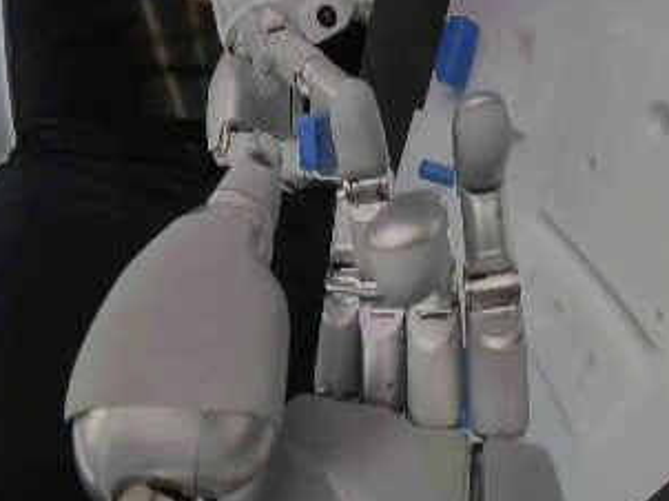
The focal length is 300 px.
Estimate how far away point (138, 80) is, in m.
1.211
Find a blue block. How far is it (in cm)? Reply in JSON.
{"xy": [455, 56], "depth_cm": 25.8}
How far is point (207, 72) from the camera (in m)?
1.221
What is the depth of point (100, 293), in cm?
81.6
